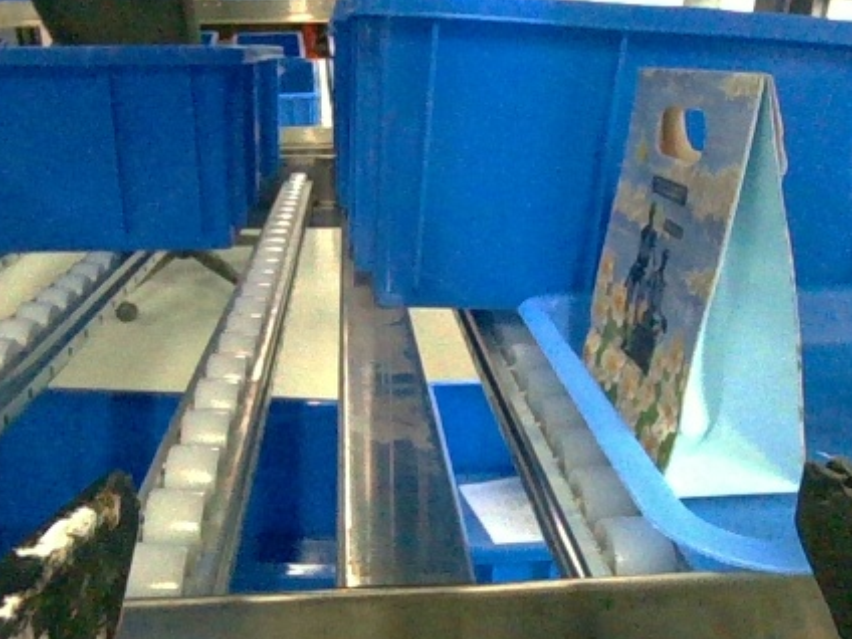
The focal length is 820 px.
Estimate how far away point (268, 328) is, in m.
0.499
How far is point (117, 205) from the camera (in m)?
0.686
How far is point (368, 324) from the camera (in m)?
0.442
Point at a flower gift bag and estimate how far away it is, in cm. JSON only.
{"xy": [694, 334], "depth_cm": 28.1}
